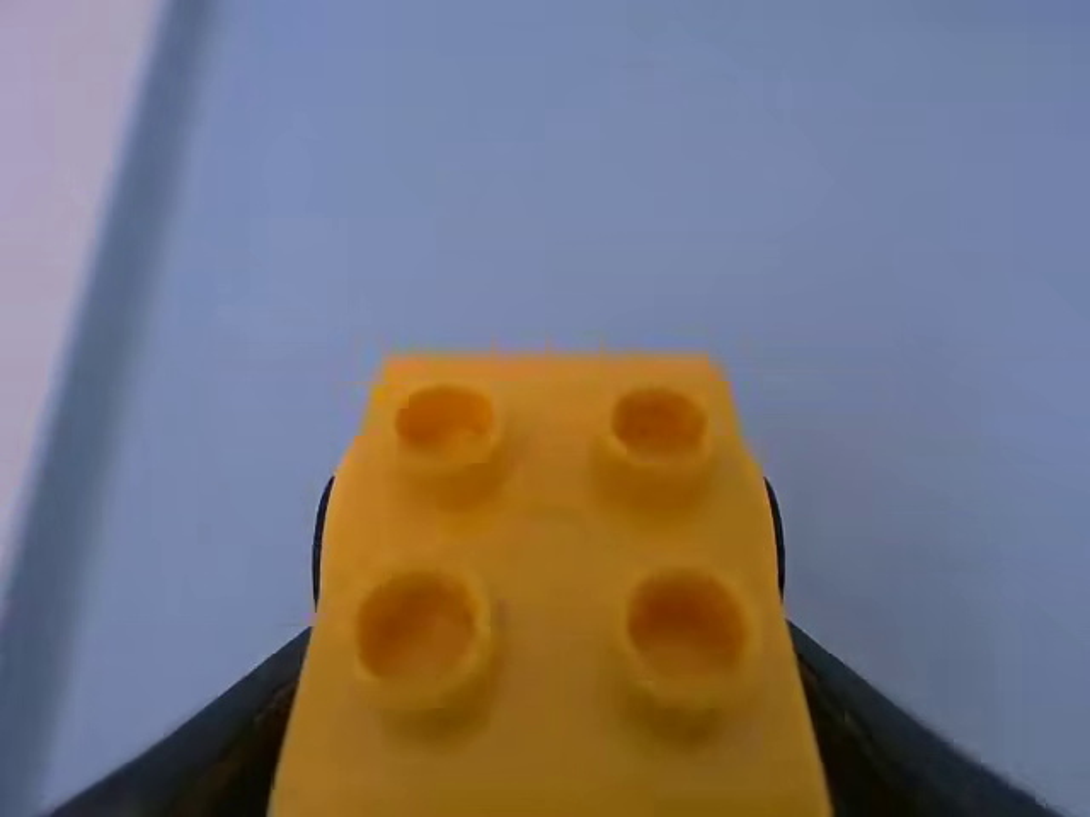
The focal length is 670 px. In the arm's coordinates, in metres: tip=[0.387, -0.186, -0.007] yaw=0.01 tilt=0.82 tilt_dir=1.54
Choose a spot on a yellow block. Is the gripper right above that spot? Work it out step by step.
Yellow block: pixel (547, 530)
Spot straight below the gripper: (551, 661)
Gap right in the picture ≈ -0.002 m
Gap up in the picture ≈ 0.012 m
Picture right, in the arm's axes = (cos(yaw), sin(yaw)) = (cos(0.01), sin(0.01)) = (1.000, 0.010)
Picture up, in the arm's axes = (-sin(yaw), cos(yaw)) = (-0.010, 1.000)
Move = gap right × picture right + gap up × picture up = -0.002 × (1.000, 0.010) + 0.012 × (-0.010, 1.000) = (-0.002, 0.012) m
Target = tip + move = (0.387, -0.186) + (-0.002, 0.012) = (0.385, -0.174) m
Distance to move = √((-0.002)² + 0.012²) = 0.012 m
Lined up (within 0.02 m)? 0.012 < 0.02, so yes
